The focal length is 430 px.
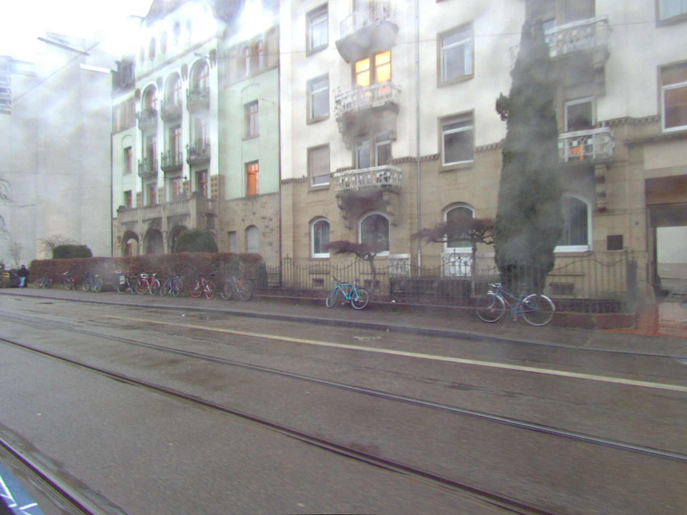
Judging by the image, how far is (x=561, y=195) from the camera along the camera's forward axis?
10.6 meters

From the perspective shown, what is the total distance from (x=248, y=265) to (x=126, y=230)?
534 inches

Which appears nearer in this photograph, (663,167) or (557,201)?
(557,201)

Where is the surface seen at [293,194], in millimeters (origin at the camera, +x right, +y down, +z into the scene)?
(-2642, -3268, 22763)

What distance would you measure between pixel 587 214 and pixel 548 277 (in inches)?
225

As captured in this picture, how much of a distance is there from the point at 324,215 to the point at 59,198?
37317mm

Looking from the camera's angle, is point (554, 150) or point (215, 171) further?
point (215, 171)

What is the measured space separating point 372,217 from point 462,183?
460cm

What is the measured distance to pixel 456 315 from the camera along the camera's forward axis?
1115 centimetres

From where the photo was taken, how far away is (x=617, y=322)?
30.6 ft

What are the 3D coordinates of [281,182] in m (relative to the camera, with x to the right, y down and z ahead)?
(-3.39, -3.95, 23.08)

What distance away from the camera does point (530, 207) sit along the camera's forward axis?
1059 cm

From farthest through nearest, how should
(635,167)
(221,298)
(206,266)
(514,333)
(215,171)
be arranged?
(215,171)
(206,266)
(221,298)
(635,167)
(514,333)

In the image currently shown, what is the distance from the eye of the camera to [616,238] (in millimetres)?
13958

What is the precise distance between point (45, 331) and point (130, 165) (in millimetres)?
27615

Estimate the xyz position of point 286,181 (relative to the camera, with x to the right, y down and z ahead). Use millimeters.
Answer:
(-3107, -4003, 23007)

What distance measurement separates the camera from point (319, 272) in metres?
21.8

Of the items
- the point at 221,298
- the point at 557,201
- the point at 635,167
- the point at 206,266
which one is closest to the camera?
the point at 557,201

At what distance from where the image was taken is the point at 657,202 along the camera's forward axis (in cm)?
1415

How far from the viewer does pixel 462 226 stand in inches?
486

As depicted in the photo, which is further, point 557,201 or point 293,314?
point 293,314

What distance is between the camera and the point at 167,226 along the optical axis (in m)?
26.7

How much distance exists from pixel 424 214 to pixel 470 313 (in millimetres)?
8177
